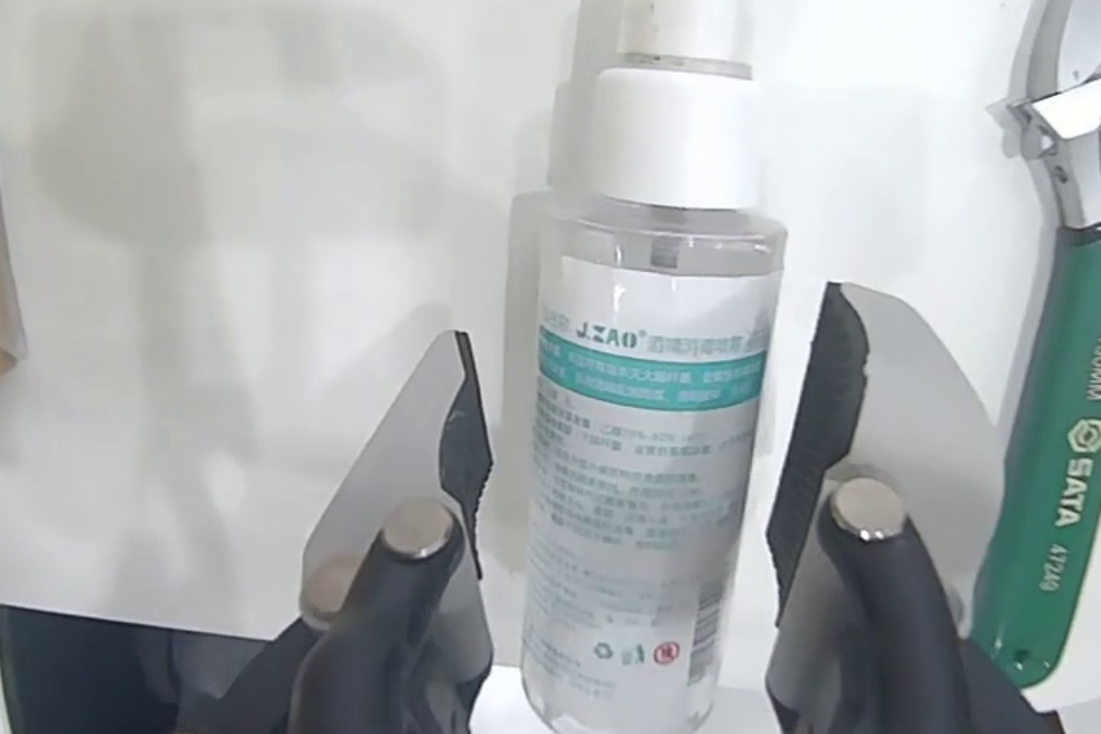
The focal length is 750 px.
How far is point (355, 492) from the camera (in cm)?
9.4
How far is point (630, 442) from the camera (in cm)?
10.6
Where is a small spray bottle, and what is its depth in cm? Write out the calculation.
Location: (658, 272)
Edges: (539, 289), (771, 325)
Size in the image = sqrt((771 - 539)^2 + (325 - 289)^2) = 235 px
True size ≈ 3.4 cm
Depth = focal length * true size / size in the image = 750 * 3.4 / 235 = 10.9 cm
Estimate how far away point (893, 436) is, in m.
0.093
